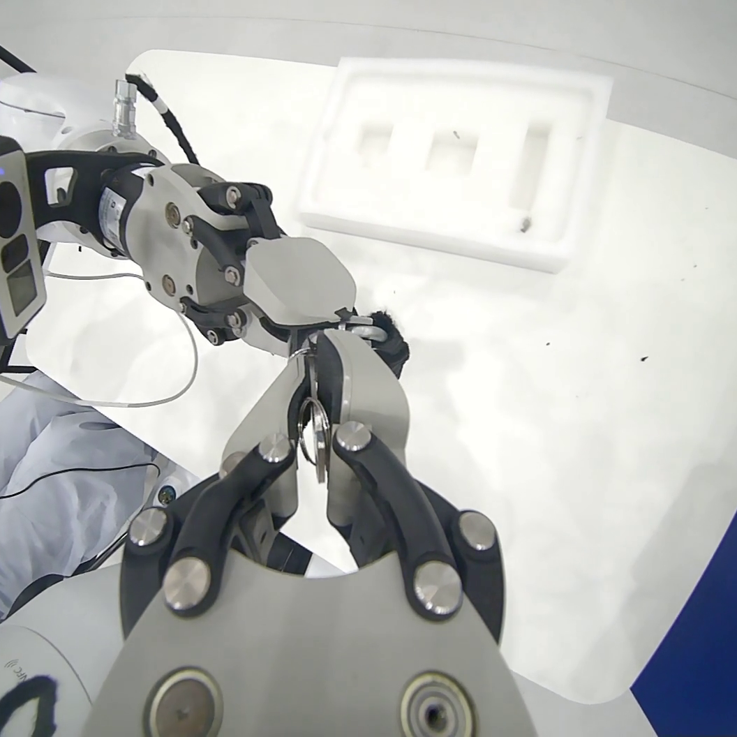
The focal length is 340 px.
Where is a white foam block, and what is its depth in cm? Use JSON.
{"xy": [477, 160], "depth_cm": 35.7}
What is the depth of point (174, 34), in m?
1.256
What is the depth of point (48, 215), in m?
0.166
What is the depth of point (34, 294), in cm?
12.9
